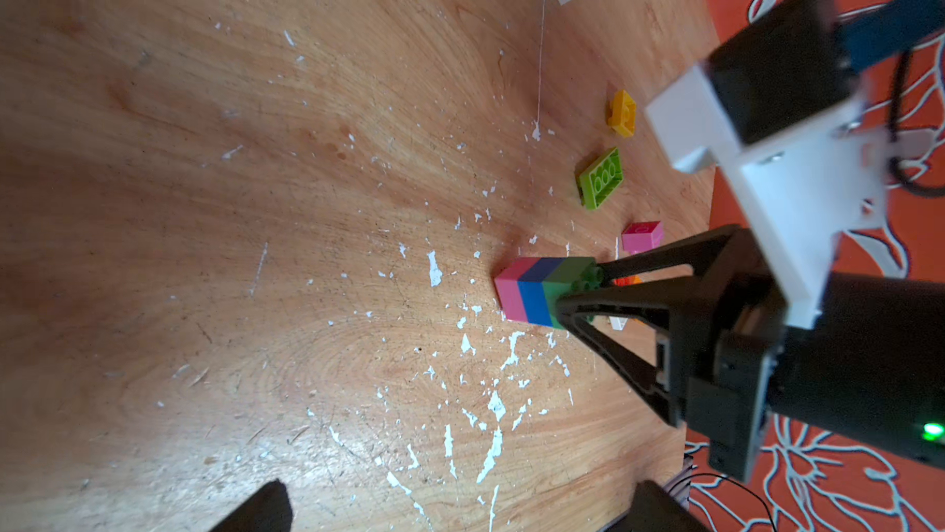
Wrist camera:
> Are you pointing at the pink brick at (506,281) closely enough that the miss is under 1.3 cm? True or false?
False
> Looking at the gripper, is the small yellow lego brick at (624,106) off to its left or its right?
right
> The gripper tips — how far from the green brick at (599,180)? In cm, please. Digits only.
29.7
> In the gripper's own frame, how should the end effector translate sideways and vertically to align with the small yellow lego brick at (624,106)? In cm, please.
right: 16.2 and up: 9.3
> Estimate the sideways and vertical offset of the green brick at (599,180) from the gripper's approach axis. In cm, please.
right: 12.8 and up: 3.7
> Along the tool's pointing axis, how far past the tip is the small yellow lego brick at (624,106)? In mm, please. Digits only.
321
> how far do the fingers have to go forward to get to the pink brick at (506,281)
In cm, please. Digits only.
14.8
